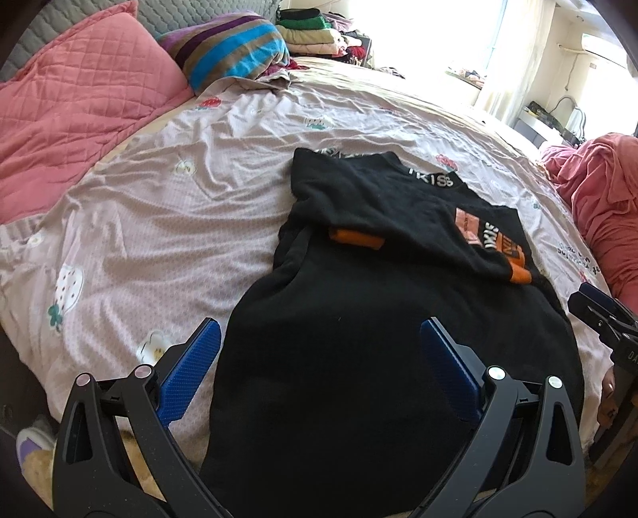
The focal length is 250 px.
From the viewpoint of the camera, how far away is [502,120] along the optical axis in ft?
6.693

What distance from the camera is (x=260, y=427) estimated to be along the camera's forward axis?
0.111m

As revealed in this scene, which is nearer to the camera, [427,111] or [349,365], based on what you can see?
[349,365]

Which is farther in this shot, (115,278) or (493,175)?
(493,175)

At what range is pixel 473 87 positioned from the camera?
194.8 cm

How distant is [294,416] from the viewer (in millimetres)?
122

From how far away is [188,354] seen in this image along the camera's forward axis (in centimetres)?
8.0

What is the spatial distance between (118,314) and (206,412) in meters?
0.105

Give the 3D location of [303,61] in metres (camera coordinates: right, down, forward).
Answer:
(-0.089, -1.161, 1.144)

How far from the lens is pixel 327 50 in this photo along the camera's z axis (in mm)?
1344

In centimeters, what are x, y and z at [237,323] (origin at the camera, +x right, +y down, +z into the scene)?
(-5.0, 4.3, 14.1)

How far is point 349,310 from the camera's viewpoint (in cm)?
16.8

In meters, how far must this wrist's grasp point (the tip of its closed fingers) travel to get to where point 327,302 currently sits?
0.037

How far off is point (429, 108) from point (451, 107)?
406mm

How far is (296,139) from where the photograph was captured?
382 millimetres

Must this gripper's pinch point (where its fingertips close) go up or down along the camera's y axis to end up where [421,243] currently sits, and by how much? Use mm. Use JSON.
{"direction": "up", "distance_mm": 45}

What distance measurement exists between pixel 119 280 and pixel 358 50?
244.0cm

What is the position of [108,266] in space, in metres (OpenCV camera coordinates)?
(-0.206, 0.012, 0.175)

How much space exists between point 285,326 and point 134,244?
177 millimetres

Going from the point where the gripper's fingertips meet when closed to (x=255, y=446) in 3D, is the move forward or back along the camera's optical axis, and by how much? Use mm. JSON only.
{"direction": "back", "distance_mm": 29}

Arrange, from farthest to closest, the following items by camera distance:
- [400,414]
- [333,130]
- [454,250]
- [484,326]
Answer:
1. [333,130]
2. [454,250]
3. [484,326]
4. [400,414]

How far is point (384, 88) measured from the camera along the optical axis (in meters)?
0.916

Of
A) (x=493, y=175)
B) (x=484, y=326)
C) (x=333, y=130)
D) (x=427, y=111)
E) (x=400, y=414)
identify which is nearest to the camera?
(x=400, y=414)

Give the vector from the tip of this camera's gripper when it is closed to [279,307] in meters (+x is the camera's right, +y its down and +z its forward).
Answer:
(-0.025, -0.001, 0.024)

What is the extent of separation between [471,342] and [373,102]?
682mm

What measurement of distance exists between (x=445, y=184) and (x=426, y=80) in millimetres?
2688

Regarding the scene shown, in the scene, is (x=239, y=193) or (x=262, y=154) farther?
(x=262, y=154)
